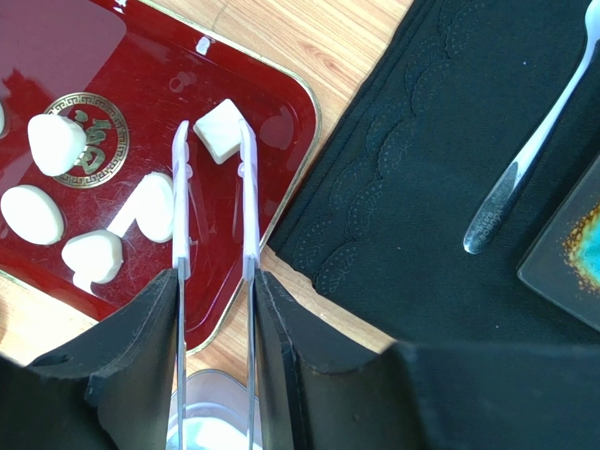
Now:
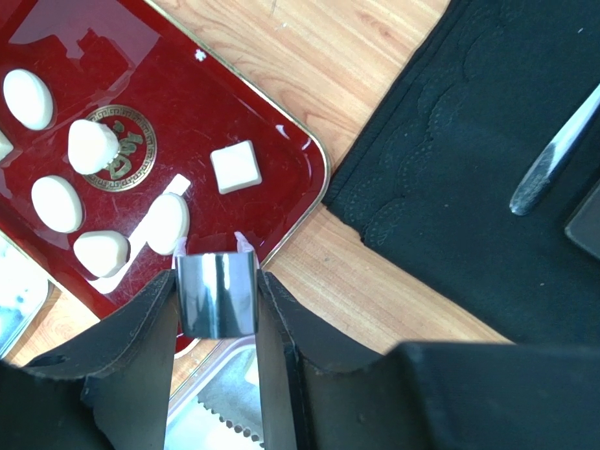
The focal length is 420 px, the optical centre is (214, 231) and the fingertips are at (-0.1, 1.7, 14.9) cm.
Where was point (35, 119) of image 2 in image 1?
out of view
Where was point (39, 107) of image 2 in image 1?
out of view
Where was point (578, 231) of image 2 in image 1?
[530, 274]
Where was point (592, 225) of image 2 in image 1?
[544, 266]
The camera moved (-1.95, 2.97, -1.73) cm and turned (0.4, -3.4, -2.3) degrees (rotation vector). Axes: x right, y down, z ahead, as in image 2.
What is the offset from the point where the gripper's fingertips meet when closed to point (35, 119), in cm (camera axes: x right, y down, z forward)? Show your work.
Match in image 1: out of view, so can't triangulate
Depth ≈ 26.3 cm
Right of the camera = (x - centre x) × depth / focal length = (35 - 214) × 26.3 / 420 = -11.2 cm
Down from the camera = (y - centre y) × depth / focal length = (119 - 231) × 26.3 / 420 = -7.0 cm
Offset = (right, down, depth) - fingertips = (-11.2, -7.0, 26.3) - (-0.1, 1.7, 14.9) = (-11.1, -8.7, 11.4) cm
Between the fingers? no
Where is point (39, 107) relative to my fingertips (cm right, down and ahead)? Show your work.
Match in image 1: out of view, so can't triangulate
Depth ≈ 26.1 cm
Right of the camera ≈ -11.0 cm
Down from the camera ≈ -7.8 cm
Offset = (right, down, depth) - fingertips = (-11.0, -7.8, 26.1) - (-0.1, 1.7, 14.9) = (-10.9, -9.5, 11.2) cm
Between the fingers? no
